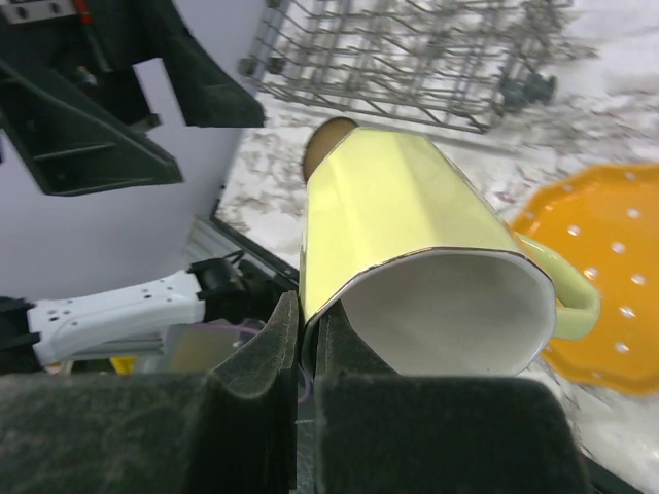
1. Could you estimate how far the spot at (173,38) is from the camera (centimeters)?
Roughly 27.1 cm.
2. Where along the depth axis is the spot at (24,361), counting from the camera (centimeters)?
43.2 cm, roughly.
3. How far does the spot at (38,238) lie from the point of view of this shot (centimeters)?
The camera is 66.5 cm from the spot at (38,238).
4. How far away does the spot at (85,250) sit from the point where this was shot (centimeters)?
The depth is 72.6 cm.
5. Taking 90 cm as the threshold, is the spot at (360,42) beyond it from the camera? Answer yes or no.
no
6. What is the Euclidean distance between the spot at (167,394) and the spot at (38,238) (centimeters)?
My estimate is 78.8 cm.
